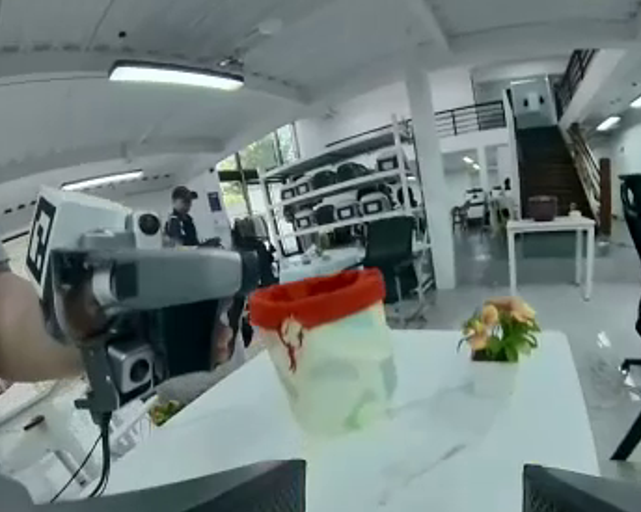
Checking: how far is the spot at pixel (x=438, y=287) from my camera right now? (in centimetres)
327.6 centimetres.
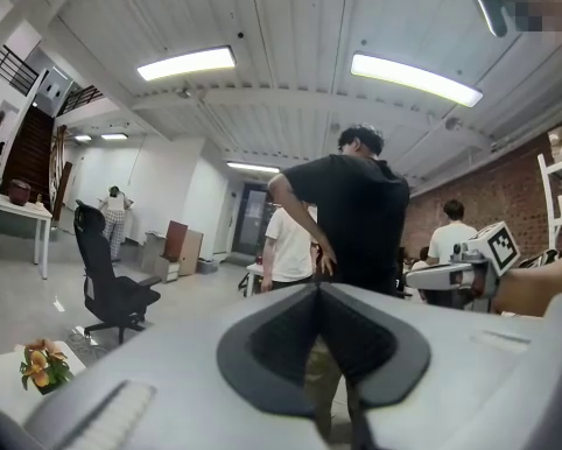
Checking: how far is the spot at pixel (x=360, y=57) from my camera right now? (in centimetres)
84.9 centimetres.
